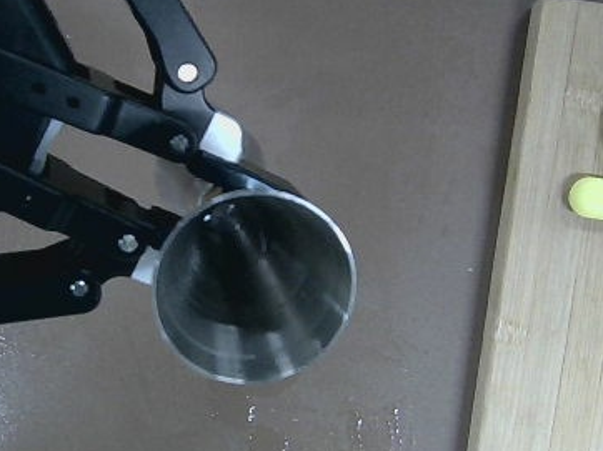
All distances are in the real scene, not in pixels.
est. distance the spot at pixel column 224, row 433 to the spot at pixel column 415, row 273 - 14.4 centimeters
the spot at pixel column 224, row 433 distance from viewpoint - 44.2 centimeters
sensor-to-spot at pixel column 92, row 425 distance - 43.6 centimeters
distance from the spot at pixel column 328, row 40 to the spot at pixel column 92, row 425 - 25.8 centimeters
distance between the spot at pixel column 52, row 74 and the spot at pixel column 527, row 188 - 30.2 centimeters
the spot at pixel column 328, row 40 minus the spot at pixel column 52, row 74 depth - 24.0 centimeters
